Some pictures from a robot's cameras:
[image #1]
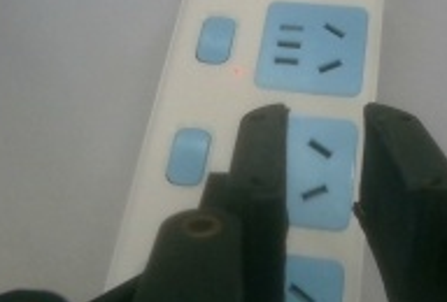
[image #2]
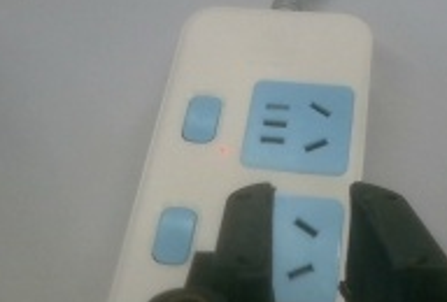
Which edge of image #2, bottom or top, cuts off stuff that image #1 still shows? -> bottom
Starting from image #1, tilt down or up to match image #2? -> up
